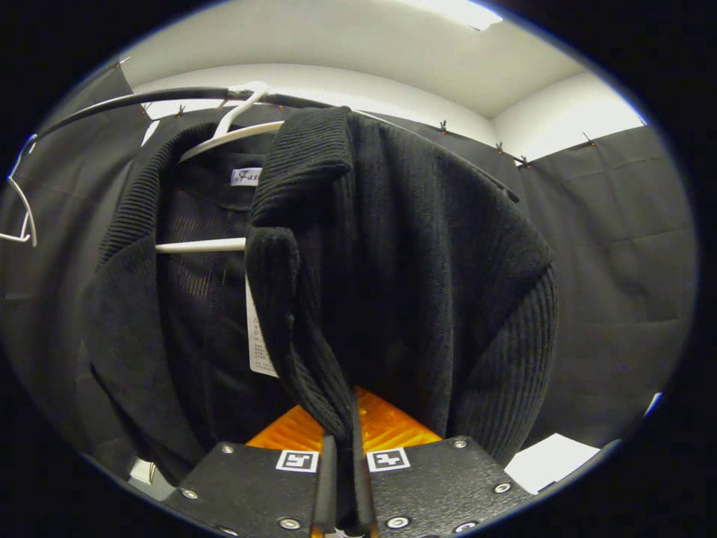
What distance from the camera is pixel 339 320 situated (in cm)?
11.4

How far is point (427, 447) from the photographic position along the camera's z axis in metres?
0.059

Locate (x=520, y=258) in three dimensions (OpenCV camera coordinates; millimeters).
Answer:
(77, -6, 95)

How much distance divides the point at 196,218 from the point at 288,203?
122 millimetres

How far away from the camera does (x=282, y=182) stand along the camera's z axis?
0.088 meters

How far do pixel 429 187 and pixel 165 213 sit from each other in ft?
0.643

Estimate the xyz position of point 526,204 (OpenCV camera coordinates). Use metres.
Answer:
(0.924, -0.400, 1.029)

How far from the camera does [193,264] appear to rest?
0.148m

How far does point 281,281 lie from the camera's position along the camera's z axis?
3.29 inches

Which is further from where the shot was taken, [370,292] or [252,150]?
[252,150]

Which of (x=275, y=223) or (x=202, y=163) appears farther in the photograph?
(x=202, y=163)

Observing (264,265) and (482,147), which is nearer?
(264,265)

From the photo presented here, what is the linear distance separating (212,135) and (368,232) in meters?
0.182

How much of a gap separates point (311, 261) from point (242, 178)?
4.81 inches

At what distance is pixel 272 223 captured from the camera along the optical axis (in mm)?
89

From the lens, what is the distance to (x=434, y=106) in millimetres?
1473

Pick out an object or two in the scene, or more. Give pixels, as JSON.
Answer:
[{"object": "black knit jacket", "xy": [395, 261]}, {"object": "white hanger", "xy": [226, 137]}]

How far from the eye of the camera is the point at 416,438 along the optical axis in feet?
0.234
